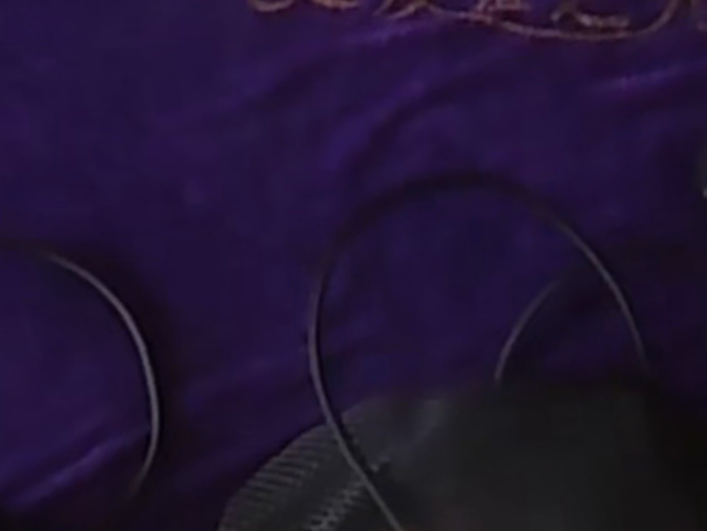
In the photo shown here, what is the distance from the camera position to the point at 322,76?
56.7 cm

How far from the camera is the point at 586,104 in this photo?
0.562 metres

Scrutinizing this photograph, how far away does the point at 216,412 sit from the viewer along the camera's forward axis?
20.15 inches

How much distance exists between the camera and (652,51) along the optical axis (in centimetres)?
57.3

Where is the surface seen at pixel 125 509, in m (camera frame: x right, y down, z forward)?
(-0.092, 0.098, 0.492)

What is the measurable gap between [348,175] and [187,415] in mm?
130

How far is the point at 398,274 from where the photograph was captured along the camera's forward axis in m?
0.529

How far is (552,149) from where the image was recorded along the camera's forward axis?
0.552 metres

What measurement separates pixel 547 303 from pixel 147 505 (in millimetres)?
189

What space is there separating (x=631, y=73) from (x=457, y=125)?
0.300ft

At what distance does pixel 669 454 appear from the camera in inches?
17.04

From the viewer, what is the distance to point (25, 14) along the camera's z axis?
57.7 cm

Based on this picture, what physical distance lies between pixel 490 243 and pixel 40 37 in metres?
0.239

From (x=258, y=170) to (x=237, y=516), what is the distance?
0.162m

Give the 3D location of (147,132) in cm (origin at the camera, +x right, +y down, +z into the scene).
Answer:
(-9.6, -6.3, 55.8)

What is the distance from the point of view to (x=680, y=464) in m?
0.431

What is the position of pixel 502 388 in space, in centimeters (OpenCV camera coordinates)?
(5.7, 4.6, 45.7)
